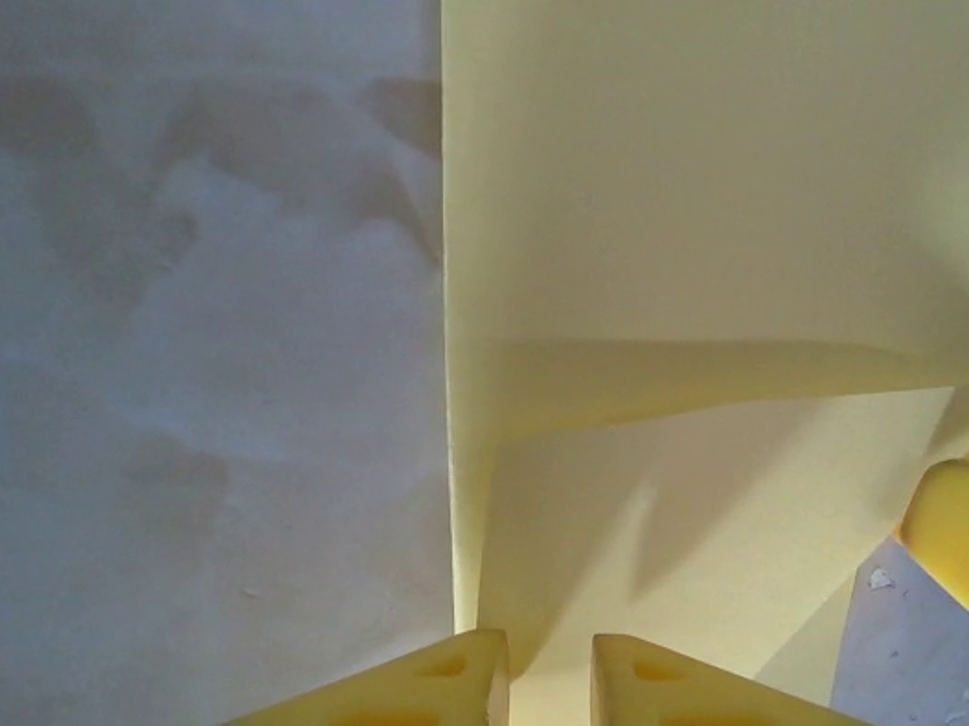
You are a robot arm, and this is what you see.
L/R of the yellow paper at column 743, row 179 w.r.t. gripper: Right
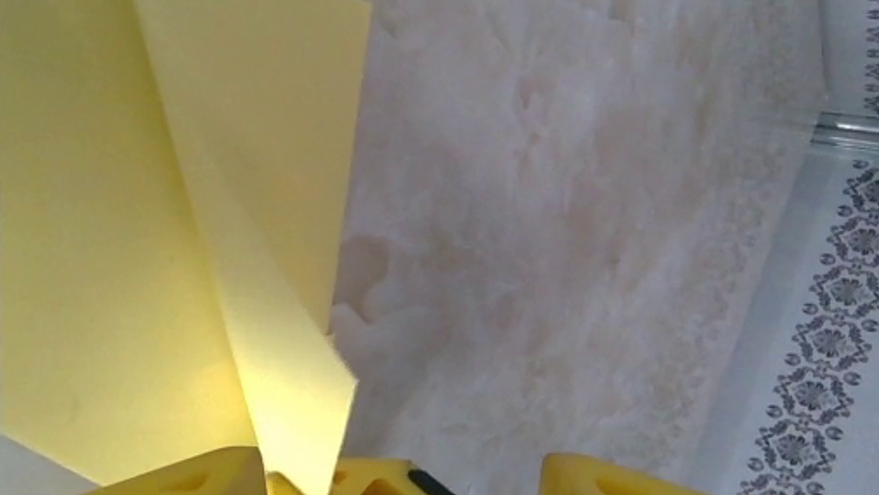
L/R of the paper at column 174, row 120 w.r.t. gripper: Left
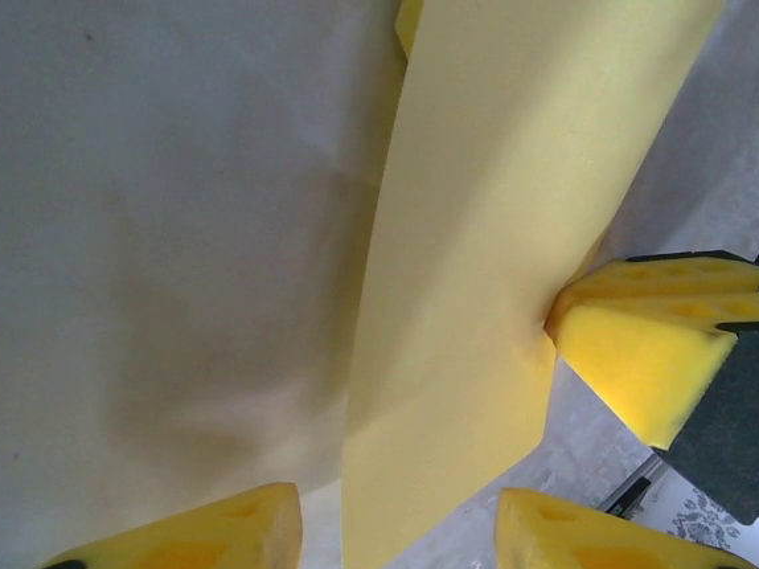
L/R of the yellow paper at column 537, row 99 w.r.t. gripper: Right
